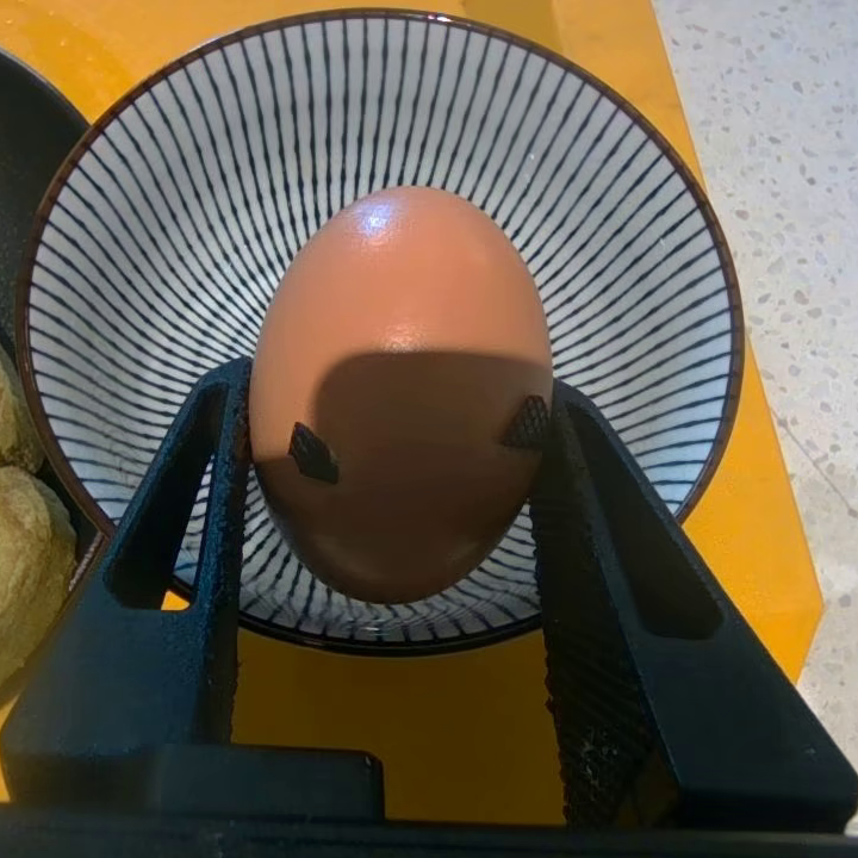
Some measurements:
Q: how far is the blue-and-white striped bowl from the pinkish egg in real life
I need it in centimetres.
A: 7.5
